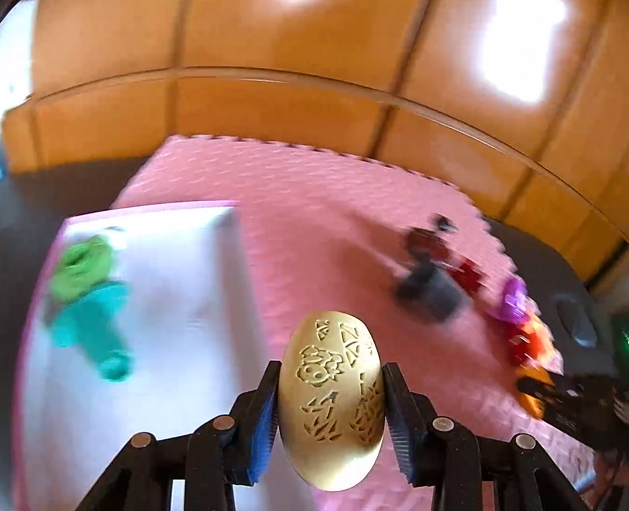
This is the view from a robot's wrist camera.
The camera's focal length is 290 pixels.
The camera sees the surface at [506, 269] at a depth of 380 mm.
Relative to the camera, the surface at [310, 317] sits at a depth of 118 mm.
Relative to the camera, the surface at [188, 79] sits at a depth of 391 mm.
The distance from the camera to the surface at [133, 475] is 45 mm.
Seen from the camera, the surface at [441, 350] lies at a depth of 240 mm.
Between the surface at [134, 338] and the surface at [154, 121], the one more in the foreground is the surface at [134, 338].
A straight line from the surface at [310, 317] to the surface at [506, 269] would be 402 mm long.
